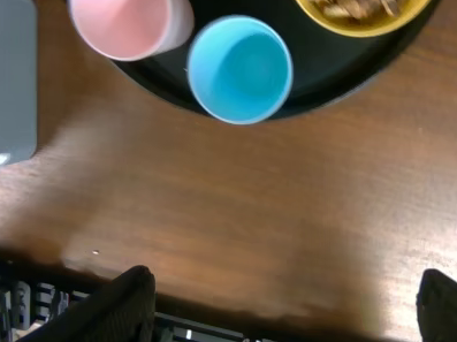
Moving the small yellow bowl at (385, 24) away from the photo's centre by pulling: which side is the puller on, right or left?
Options: right | left
Answer: right
From the camera's view, is it false that the blue cup at (238, 60) is to the right of the gripper?
Options: no | yes
Answer: yes
